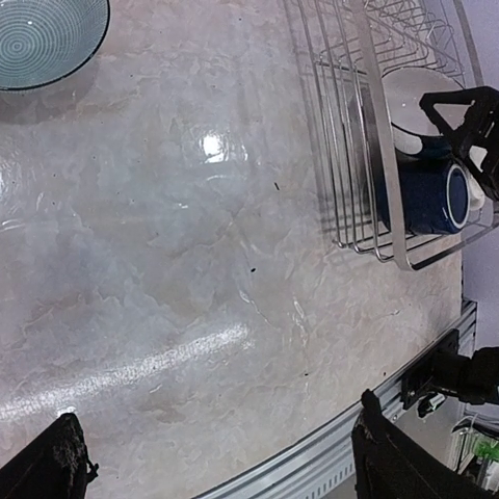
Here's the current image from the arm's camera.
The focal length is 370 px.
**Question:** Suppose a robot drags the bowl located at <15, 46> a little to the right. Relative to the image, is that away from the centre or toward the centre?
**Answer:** toward the centre

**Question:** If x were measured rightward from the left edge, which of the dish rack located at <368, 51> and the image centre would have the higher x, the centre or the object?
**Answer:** the object

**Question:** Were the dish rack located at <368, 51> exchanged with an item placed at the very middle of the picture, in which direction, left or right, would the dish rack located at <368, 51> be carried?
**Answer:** left

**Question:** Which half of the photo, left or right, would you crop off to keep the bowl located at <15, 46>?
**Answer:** right

